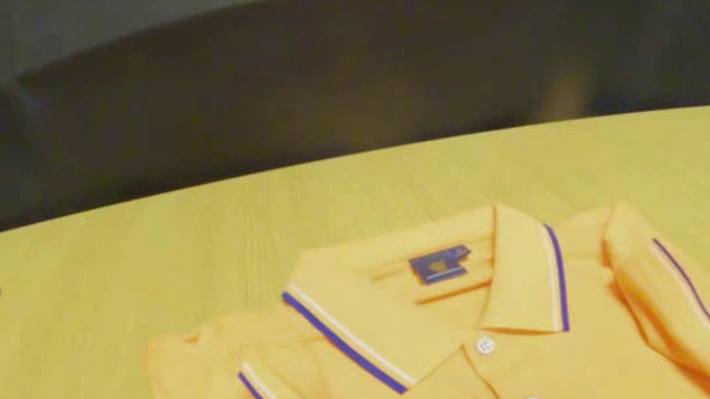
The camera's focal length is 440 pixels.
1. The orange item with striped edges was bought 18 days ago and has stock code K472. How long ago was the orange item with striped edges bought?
18 days ago
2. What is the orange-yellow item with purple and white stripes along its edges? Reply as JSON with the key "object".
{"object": "polo shirt"}
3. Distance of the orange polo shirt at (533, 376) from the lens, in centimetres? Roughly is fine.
About 17 cm
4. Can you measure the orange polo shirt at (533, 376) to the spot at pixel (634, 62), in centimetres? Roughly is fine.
About 50 cm
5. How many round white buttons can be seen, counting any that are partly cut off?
There are two white buttons, one of them partly cut off.
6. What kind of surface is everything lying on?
It is lying on a light-coloured wooden table.
